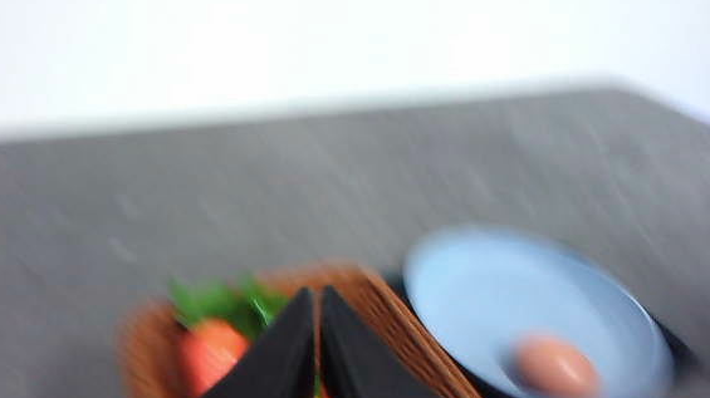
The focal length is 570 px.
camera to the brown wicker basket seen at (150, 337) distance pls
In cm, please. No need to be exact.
It's about 37 cm away.

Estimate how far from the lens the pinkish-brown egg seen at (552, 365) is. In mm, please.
Roughly 430 mm.

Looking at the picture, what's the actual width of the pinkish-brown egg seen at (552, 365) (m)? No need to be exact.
I'd say 0.04 m.

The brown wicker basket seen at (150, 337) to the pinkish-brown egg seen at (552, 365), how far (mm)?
Estimated: 292 mm.

